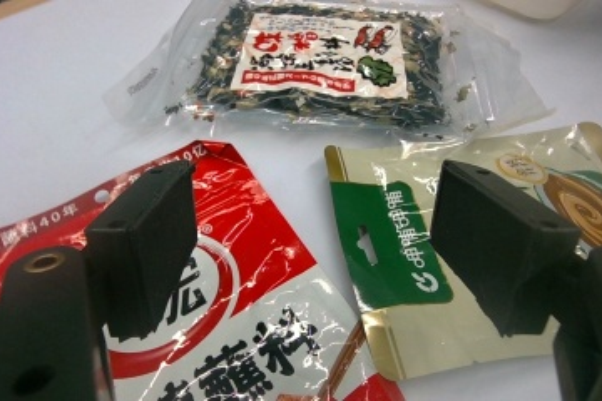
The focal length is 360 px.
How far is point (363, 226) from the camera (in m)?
0.20
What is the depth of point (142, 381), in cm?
15.7
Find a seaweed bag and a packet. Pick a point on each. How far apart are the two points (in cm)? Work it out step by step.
Seaweed bag: at (387, 67), depth ≈ 25.8 cm
Packet: at (256, 338), depth ≈ 16.7 cm
Difference across the image ≈ 18.0 cm
Depth difference = 25.8 - 16.7 = 9.1 cm
Distance = √(difference across the image² + depth difference²) = √(18.0² + 9.1²) = 20.2 cm
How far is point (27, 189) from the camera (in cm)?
21.8
